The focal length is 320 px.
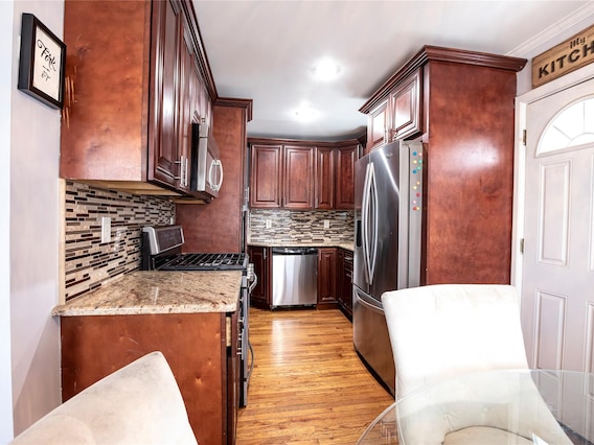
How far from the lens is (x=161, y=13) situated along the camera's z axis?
1335 mm

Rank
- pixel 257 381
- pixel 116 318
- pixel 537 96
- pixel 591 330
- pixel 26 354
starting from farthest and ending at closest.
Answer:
pixel 257 381
pixel 537 96
pixel 591 330
pixel 116 318
pixel 26 354

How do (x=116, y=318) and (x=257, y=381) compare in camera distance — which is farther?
(x=257, y=381)

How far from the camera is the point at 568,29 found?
1.75m

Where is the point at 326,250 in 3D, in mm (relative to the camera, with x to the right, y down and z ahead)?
(402, 368, 4196)

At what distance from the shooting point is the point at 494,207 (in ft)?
6.92

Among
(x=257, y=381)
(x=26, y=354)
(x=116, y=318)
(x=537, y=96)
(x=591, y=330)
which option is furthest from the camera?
(x=257, y=381)

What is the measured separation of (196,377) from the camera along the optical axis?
51.8 inches

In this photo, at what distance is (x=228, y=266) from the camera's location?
6.88 feet

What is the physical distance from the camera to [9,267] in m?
0.99

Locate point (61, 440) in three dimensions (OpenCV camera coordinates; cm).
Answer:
(-30, 28, 42)

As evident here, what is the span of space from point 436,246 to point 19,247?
2.05 metres

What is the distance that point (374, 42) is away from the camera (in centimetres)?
203

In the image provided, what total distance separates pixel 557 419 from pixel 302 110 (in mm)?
3067

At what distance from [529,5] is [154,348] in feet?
8.07

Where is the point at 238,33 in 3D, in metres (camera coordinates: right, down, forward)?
(-0.36, -1.18, 2.00)

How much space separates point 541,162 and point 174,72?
2.21 m

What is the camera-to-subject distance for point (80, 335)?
4.15 ft

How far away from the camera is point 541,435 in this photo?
3.32ft

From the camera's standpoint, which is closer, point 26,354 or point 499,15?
point 26,354

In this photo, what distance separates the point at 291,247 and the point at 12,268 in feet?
10.7

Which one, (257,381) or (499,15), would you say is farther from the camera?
(257,381)

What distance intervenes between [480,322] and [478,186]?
1212 mm
